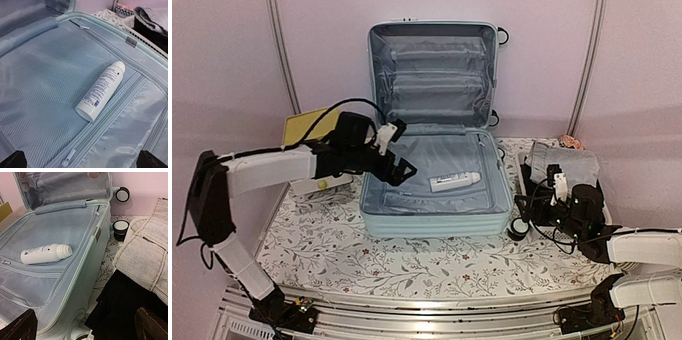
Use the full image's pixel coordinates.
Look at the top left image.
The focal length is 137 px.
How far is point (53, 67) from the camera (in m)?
0.29
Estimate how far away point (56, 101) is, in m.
0.26
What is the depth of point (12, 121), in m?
0.21
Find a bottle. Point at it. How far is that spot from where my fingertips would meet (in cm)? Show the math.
Where the fingertips would meet: pixel (81, 160), depth ≈ 9.4 cm
Bottle: pixel (102, 89), depth ≈ 26.0 cm
Ahead = object depth - fingertip depth = 26.0 - 9.4 = 16.6 cm
Right of the fingertips ≈ 3.9 cm
Down from the fingertips ≈ -5.5 cm
Straight-line distance = sqrt(ahead^2 + right^2 + down^2) = sqrt(16.6^2 + 3.9^2 + (-5.5)^2) = 17.9 cm
